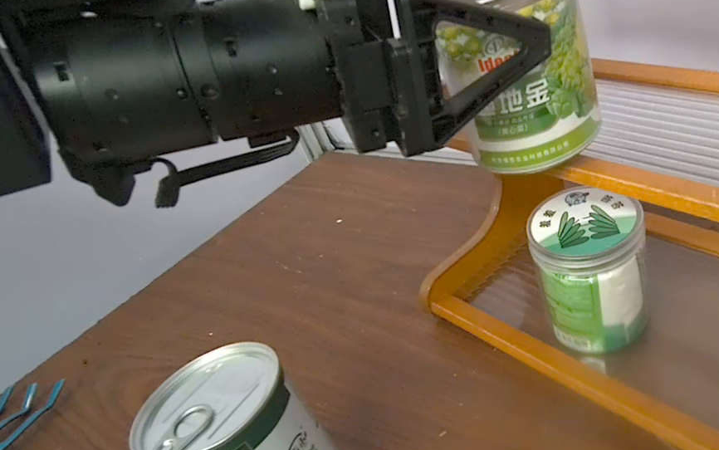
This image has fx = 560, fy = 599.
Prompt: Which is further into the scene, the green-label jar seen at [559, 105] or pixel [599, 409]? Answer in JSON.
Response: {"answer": "pixel [599, 409]"}

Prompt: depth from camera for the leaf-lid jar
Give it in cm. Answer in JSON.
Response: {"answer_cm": 34.3}

